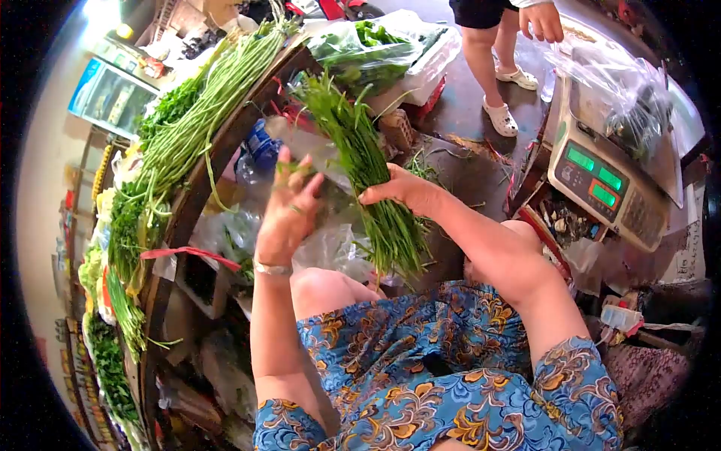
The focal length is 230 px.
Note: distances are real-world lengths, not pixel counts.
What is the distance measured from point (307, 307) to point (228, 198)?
91.3 centimetres

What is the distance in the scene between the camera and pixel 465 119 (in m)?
0.984

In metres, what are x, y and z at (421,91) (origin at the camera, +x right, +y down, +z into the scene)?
(0.216, -0.562, 0.830)

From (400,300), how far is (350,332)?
8.68 inches

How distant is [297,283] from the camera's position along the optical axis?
45.1 centimetres

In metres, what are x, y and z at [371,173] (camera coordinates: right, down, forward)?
(0.003, -0.072, 0.313)

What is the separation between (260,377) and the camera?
10.56 inches

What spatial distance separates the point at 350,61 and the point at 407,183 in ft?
1.755

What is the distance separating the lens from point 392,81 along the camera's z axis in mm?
697

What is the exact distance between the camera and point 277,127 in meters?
0.508

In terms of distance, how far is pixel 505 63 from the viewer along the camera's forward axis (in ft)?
2.636

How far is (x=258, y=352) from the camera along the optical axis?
0.281 metres

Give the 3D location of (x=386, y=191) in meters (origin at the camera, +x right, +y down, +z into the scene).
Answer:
(0.023, -0.048, 0.315)

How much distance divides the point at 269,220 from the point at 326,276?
0.220 metres

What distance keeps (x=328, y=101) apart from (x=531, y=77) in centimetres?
122.7

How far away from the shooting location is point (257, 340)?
28.7cm

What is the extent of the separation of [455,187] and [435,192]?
1.854 feet

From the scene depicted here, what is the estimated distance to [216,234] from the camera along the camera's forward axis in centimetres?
85.5
